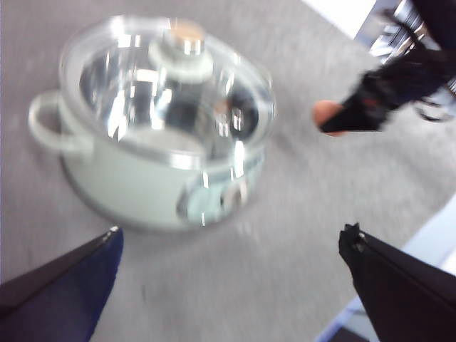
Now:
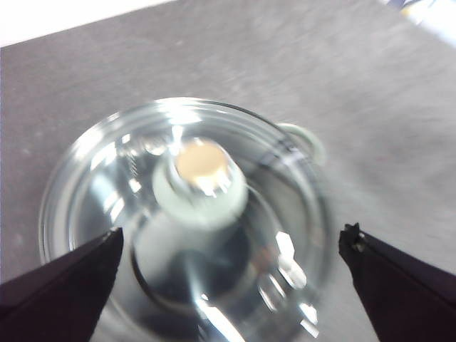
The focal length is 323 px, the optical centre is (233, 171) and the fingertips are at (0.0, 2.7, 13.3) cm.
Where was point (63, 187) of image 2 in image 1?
[81, 54]
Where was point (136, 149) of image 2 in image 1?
[140, 47]
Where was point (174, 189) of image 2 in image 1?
[164, 51]
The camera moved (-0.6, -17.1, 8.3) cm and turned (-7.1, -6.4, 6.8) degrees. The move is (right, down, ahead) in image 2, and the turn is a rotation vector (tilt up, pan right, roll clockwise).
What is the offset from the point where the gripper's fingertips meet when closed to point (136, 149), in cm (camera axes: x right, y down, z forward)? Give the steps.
Same point in image 1: (140, 47)
Lens distortion: small
Without the rotation = (140, 47) rotated by (7.1, 6.4, -6.8) degrees = (157, 13)
Shift in y = 13 - 149 = -136 px
Pixels from centre = 13 - 171 = -158 px
Depth = (focal length * move down - pixels from centre * move ahead) / shift = (323 * (-17.1) - (-158) * 8.3) / (-136) = (-5523.3 - (-1311.4)) / (-136) = -4211.9 / (-136) = 31.0 cm
Right of the camera = (x - centre x) * depth / focal length = (136 - 233) * 31.0 / 323 = -9.3 cm
Down from the camera = (y - centre y) * depth / focal length = (149 - 171) * 31.0 / 323 = -2.1 cm
Offset = (right, down, depth) - fingertips = (-9.3, -2.1, 31.0) - (0.0, 2.7, 13.3) = (-9.3, -4.8, 17.7) cm
Would the fingertips close on that exact spot? no
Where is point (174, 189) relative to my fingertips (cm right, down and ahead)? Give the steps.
Same point in image 1: (164, 51)
Lens distortion: small
Without the rotation = (164, 51) rotated by (7.1, 6.4, -6.8) degrees = (182, 14)
Shift in y = 14 - 189 = -175 px
Pixels from centre = 14 - 171 = -157 px
Depth = (focal length * move down - pixels from centre * move ahead) / shift = (323 * (-17.1) - (-157) * 8.3) / (-175) = (-5523.3 - (-1303.1)) / (-175) = -4220.2 / (-175) = 24.1 cm
Right of the camera = (x - centre x) * depth / focal length = (174 - 233) * 24.1 / 323 = -4.4 cm
Down from the camera = (y - centre y) * depth / focal length = (189 - 171) * 24.1 / 323 = 1.3 cm
Offset = (right, down, depth) - fingertips = (-4.4, 1.3, 24.1) - (0.0, 2.7, 13.3) = (-4.4, -1.4, 10.8) cm
Would the fingertips close on that exact spot? no
